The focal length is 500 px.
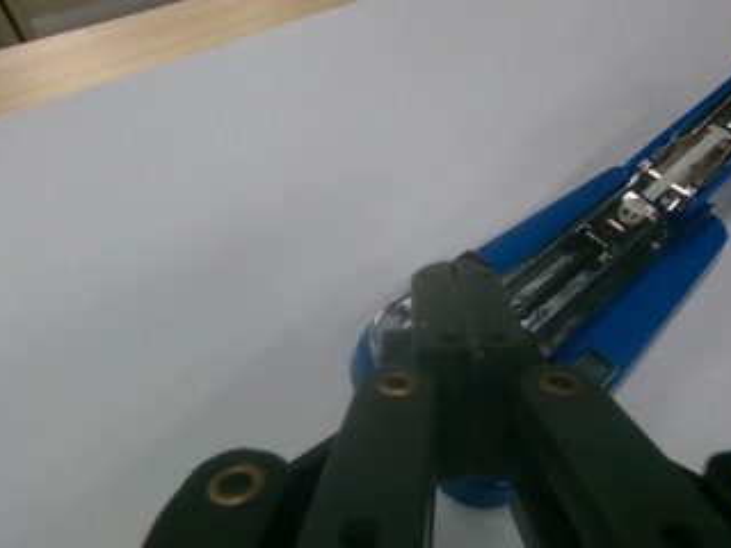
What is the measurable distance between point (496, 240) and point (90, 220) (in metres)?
0.135

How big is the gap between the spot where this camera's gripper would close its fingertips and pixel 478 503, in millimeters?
48

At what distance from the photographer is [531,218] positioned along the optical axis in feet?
0.527

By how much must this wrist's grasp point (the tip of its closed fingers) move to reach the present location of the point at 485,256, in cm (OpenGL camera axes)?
(1.7, 1.3, -2.9)

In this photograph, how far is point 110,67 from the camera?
10.83 inches

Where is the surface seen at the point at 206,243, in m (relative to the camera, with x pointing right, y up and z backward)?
(-0.052, 0.010, -0.168)

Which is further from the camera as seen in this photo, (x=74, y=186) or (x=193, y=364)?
(x=74, y=186)

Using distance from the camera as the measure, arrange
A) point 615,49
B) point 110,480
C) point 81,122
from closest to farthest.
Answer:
1. point 110,480
2. point 81,122
3. point 615,49

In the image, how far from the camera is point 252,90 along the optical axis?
22.3 centimetres

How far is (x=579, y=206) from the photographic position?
0.157 meters

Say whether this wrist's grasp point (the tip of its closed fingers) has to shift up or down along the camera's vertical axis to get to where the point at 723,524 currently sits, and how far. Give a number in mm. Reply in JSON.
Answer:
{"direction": "down", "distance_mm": 16}

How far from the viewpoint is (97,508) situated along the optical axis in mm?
117

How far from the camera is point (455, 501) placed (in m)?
0.117

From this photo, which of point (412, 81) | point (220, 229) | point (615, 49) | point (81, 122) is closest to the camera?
point (220, 229)

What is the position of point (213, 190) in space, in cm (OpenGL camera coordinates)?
(-5.4, 3.0, -18.3)

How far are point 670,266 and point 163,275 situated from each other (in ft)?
0.521

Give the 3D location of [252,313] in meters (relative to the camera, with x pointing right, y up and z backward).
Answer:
(-0.033, -0.012, -0.150)

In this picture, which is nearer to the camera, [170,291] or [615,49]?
[170,291]

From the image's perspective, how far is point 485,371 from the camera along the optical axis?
0.074 meters

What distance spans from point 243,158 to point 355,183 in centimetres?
4.5

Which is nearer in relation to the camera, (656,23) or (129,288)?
(129,288)

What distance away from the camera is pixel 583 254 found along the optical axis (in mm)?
127

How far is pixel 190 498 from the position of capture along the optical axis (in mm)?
56

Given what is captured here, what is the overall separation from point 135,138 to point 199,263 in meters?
0.073

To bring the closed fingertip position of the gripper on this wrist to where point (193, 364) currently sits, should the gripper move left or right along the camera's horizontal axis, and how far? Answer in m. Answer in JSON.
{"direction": "left", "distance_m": 0.065}

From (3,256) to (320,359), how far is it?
10.7 centimetres

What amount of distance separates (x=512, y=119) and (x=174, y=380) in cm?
17.0
